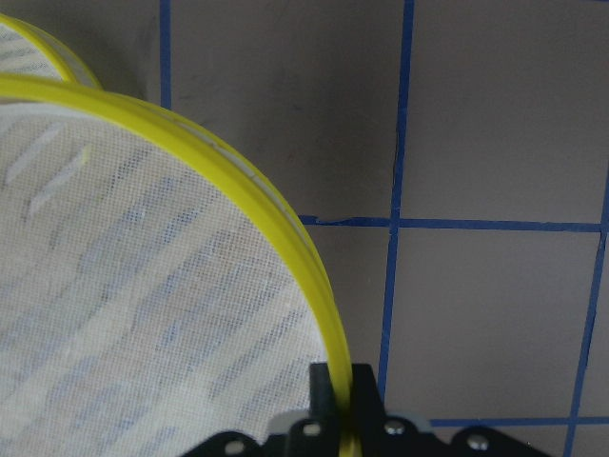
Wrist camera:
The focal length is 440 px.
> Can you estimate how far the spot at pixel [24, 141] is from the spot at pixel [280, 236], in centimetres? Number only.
9.9
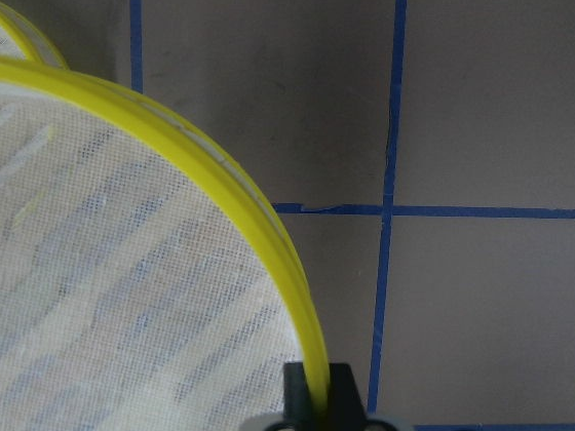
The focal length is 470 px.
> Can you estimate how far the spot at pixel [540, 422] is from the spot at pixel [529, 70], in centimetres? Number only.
37.3
